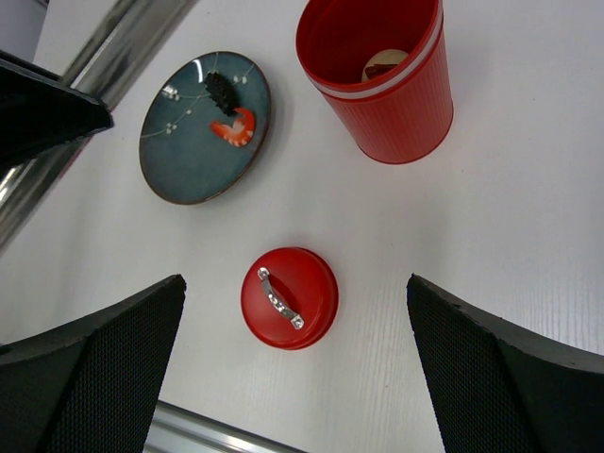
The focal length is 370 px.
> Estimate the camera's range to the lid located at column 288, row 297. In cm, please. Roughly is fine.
Roughly 38 centimetres
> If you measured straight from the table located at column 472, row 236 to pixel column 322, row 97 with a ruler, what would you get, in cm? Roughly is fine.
Roughly 23 centimetres
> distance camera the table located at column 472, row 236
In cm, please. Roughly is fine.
Roughly 34 centimetres
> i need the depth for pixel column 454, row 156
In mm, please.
Roughly 362 millimetres
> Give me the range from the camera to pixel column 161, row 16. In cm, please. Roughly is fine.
Roughly 18 centimetres
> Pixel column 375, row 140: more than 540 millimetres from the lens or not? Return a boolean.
False
